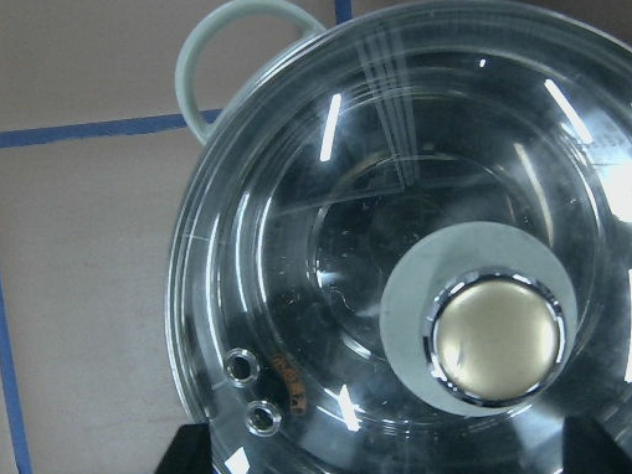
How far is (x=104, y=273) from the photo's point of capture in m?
0.38

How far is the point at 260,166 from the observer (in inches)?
10.18

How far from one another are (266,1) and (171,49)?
14.3 cm

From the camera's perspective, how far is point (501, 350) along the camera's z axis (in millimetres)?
174

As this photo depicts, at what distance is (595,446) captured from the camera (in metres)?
0.13

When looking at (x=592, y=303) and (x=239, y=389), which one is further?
(x=592, y=303)

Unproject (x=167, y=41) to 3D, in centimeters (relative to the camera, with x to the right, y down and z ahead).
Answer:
(-9.2, -12.2, 35.9)

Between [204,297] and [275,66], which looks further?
[204,297]

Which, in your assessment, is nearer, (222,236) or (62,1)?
(222,236)

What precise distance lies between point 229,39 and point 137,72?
0.203 feet

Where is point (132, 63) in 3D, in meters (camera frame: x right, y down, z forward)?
(-0.115, -0.108, 0.362)

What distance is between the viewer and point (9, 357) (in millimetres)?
395

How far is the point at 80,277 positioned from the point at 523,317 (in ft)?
0.99

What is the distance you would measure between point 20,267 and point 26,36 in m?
0.15

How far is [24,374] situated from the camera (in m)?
0.40

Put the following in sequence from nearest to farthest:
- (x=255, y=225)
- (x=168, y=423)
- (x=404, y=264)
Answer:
(x=404, y=264) → (x=255, y=225) → (x=168, y=423)

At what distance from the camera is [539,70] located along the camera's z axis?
0.24 metres

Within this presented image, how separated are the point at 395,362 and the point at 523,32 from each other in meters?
0.14

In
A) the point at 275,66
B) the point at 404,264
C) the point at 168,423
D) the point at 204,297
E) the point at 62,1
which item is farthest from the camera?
the point at 168,423

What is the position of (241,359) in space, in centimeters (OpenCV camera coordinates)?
(-3.3, 5.4, 25.7)

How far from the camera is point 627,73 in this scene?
22.2cm

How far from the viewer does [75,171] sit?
1.229 ft

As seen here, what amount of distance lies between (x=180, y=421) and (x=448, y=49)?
0.30m
